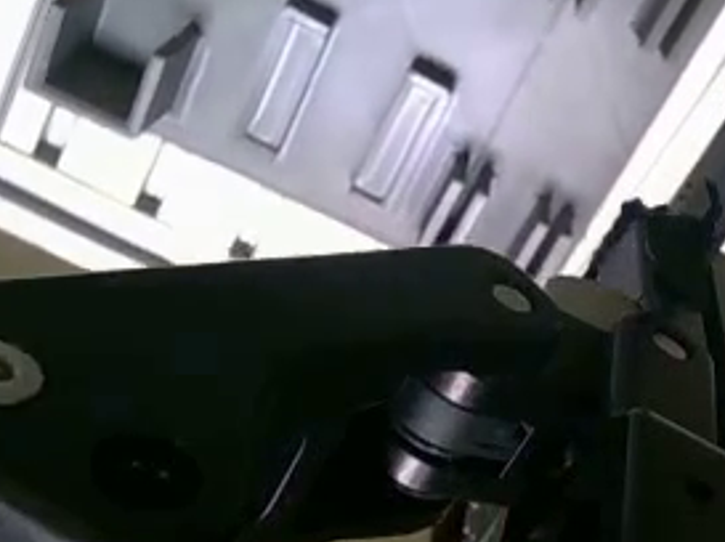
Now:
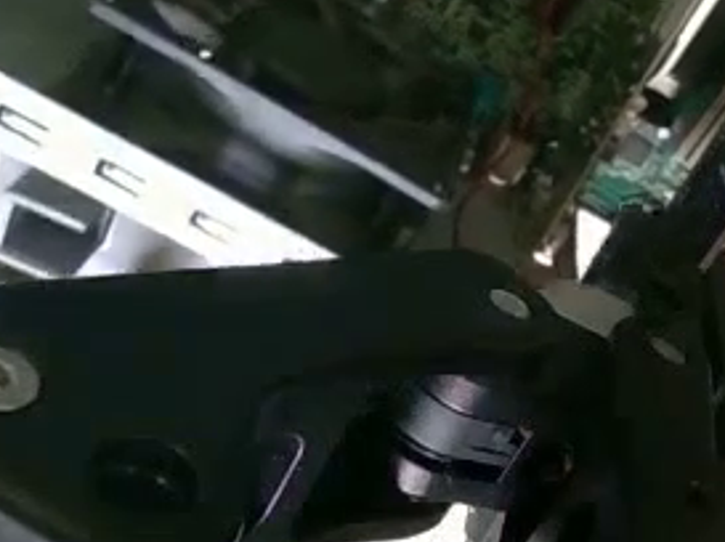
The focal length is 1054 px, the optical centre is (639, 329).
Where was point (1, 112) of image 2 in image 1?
out of view
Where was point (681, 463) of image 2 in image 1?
on the gripper
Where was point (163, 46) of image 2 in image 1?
out of view
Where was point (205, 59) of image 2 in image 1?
out of view
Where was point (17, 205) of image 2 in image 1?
out of view
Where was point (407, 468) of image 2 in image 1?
on the gripper
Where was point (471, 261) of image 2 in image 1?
on the gripper
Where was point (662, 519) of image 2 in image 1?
on the gripper
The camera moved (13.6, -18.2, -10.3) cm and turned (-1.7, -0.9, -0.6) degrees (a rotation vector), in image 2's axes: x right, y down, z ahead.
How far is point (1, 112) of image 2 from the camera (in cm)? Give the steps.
Same point in image 1: out of view, so can't triangulate
Estimated depth ~ 22.5 cm
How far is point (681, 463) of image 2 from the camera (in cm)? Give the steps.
Same point in image 1: it moves with the camera, so can't triangulate
Estimated depth ~ 9.5 cm
